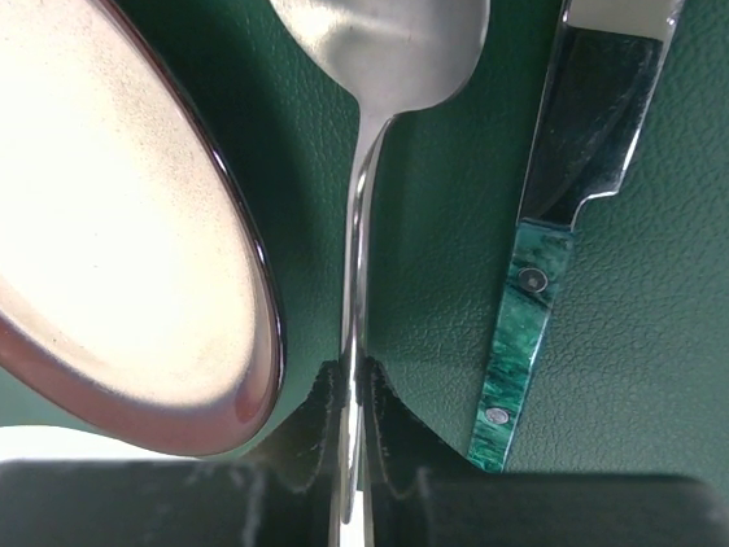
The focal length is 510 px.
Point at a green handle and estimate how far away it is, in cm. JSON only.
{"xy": [541, 246], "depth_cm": 10.6}
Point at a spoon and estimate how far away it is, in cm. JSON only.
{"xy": [402, 51], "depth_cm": 8.9}
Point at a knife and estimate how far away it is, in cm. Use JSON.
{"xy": [612, 38], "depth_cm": 8.3}
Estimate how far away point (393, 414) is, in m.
0.10
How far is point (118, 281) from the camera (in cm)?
17.5
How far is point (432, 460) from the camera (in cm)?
7.8
